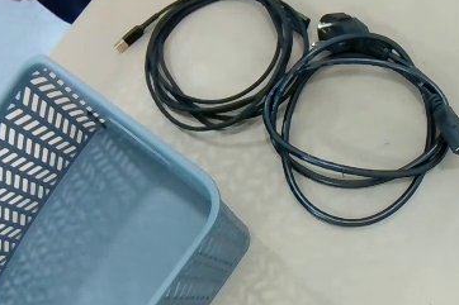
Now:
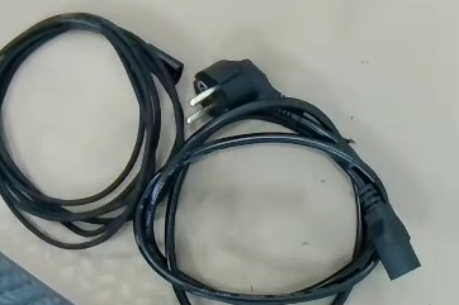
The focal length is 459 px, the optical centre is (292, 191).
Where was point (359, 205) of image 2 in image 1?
[428, 113]
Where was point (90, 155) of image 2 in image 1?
[232, 74]
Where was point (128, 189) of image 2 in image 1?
[260, 93]
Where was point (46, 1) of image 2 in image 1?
out of view
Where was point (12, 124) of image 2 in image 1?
[171, 52]
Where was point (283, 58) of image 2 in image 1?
[378, 24]
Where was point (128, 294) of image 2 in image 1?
[241, 175]
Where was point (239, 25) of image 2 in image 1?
[349, 3]
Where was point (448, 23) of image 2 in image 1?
out of view
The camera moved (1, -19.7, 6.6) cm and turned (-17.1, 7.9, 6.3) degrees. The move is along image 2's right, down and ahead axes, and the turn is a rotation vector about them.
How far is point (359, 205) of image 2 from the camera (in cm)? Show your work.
Match in image 1: (428, 113)
Lens distortion: small
Without the rotation = (428, 113) rotated by (17.1, -7.9, -6.3) degrees = (354, -48)
Parallax in y = -48 - 205 = -253 px
Pixels from centre = -48 - 191 = -239 px
Depth = (focal length * move down - pixels from centre * move ahead) / parallax = (459 * (-19.7) - (-239) * 6.6) / (-253) = (-9042.3 - (-1577.4)) / (-253) = -7464.9 / (-253) = 29.5 cm
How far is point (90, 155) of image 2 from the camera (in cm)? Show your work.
Match in image 1: (232, 74)
Lens distortion: too large to triangulate
Depth by eye ≈ 30.3 cm
